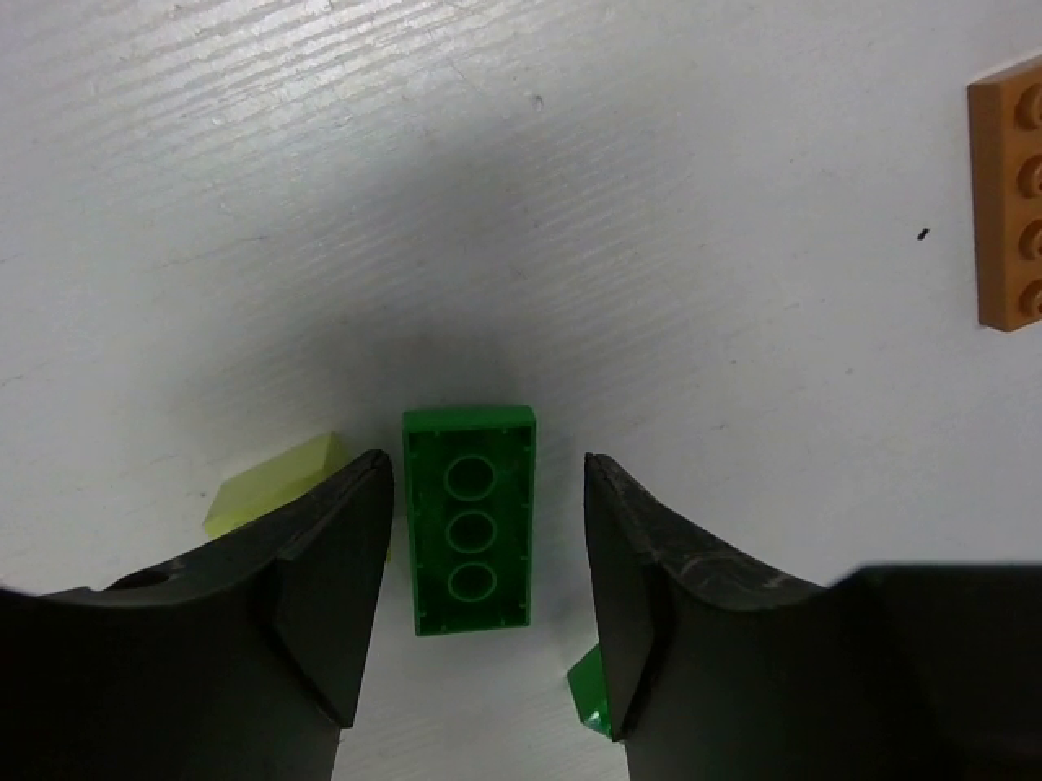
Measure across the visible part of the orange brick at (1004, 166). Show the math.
Physical size ≈ 6.4 cm
Edge pixels: (1004, 69), (1004, 331)
Size in pixels = 331 - 69 = 262 px
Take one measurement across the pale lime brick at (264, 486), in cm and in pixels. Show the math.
Physical size ≈ 3.5 cm
Edge pixels: (205, 517), (346, 446)
Size in pixels = sqrt((346 - 205)^2 + (517 - 446)^2) = 158 px
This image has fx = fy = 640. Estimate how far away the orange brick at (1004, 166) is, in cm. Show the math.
Depth = focal length * physical size / size in pixels = 640 * 6.4 / 262 = 15.6 cm
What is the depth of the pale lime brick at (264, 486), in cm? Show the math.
Depth = focal length * physical size / size in pixels = 640 * 3.5 / 158 = 14.2 cm
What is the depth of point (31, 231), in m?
0.131
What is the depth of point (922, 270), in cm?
16.5
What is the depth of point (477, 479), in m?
0.158
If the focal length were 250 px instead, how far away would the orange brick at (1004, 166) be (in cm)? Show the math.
Depth = focal length * physical size / size in pixels = 250 * 6.4 / 262 = 6.1 cm
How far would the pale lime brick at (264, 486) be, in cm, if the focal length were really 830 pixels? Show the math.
Depth = focal length * physical size / size in pixels = 830 * 3.5 / 158 = 18.4 cm
